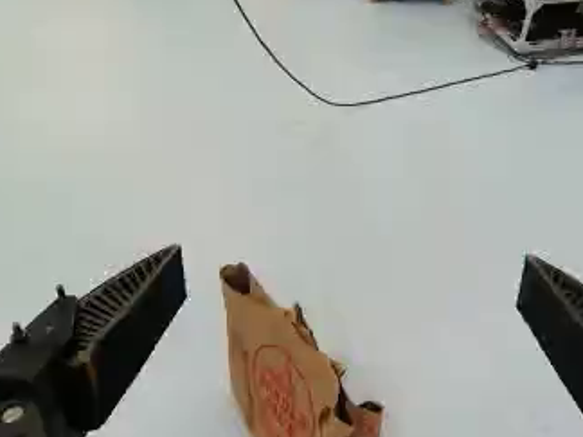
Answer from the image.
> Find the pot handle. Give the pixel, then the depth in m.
This photo doesn't show any pot handle.
